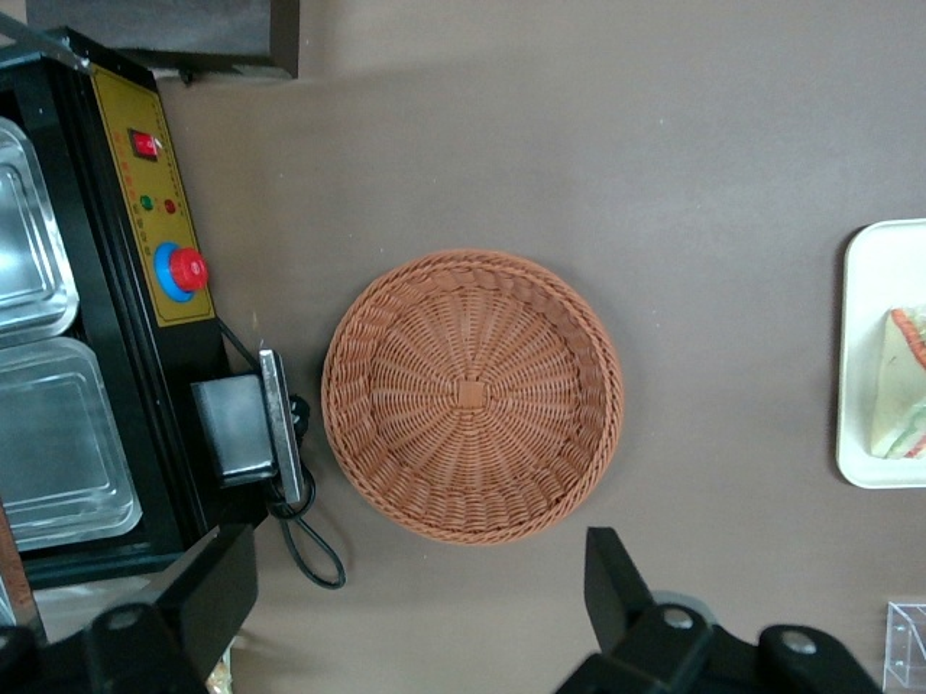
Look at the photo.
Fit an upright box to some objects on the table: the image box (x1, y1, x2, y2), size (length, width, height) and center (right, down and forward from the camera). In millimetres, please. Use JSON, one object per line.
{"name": "round wicker basket", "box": [323, 250, 624, 544], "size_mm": [282, 280, 60], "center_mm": [9, 51, 564]}

